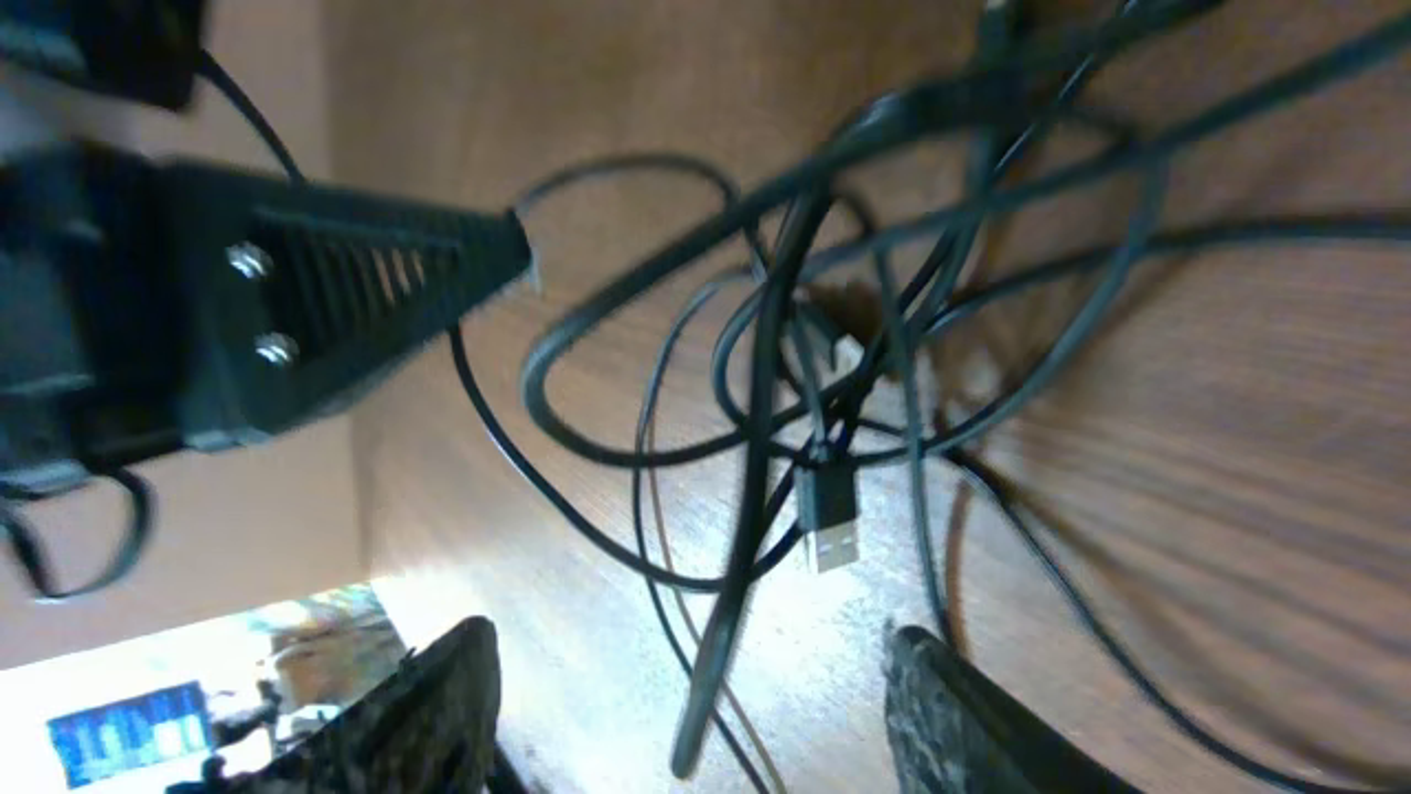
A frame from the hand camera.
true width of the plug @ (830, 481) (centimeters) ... 1.4
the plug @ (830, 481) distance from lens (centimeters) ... 17.4
